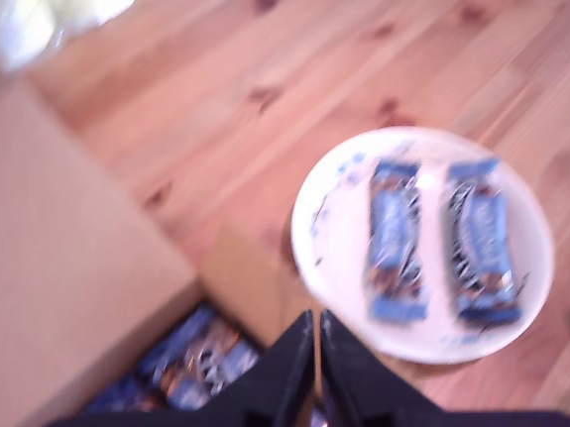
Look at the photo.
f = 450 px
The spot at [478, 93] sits 434 mm from the camera.
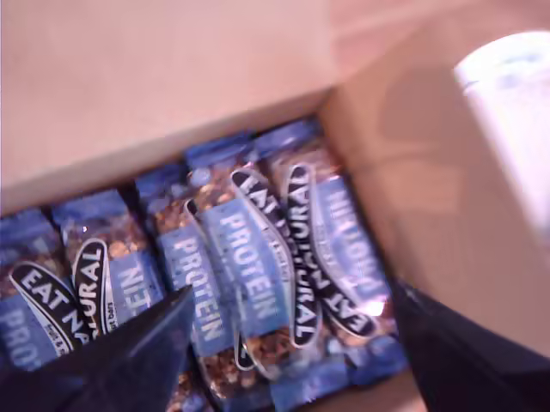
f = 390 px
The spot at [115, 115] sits 150 mm from the camera.
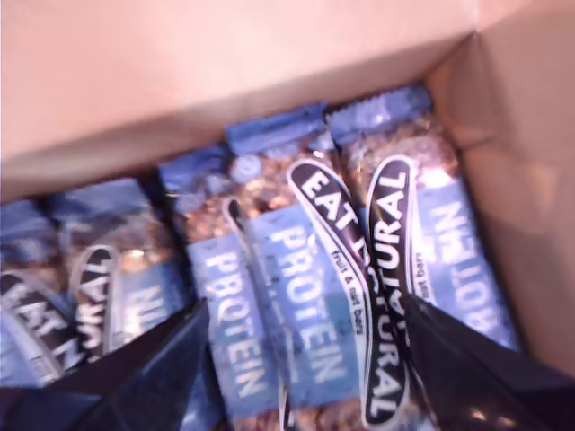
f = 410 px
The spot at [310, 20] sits 99 mm from the camera.
